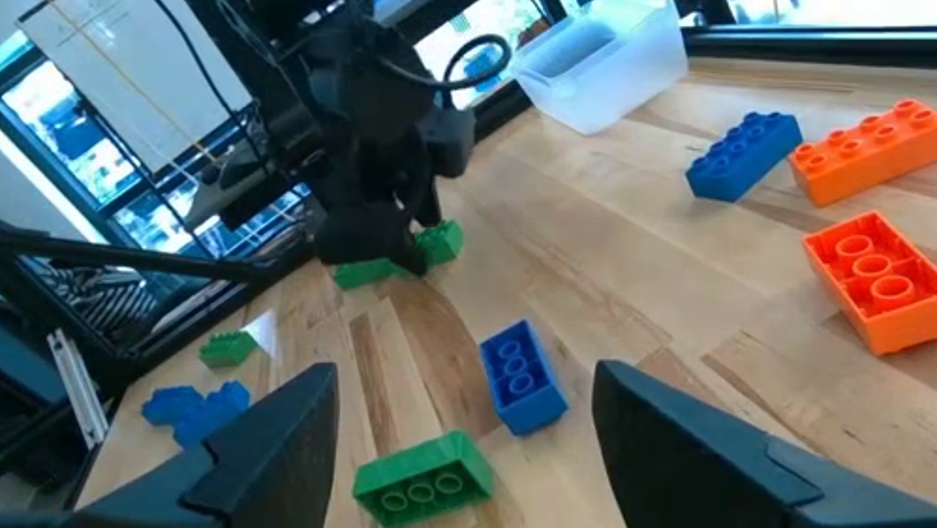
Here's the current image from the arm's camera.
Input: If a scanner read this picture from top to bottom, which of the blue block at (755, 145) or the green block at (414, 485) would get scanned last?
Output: The green block
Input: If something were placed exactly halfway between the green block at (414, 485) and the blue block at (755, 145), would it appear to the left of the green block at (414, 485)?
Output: No
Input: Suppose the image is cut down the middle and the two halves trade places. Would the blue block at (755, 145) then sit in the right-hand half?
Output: No
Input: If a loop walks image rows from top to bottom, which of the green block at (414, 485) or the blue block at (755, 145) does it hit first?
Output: The blue block
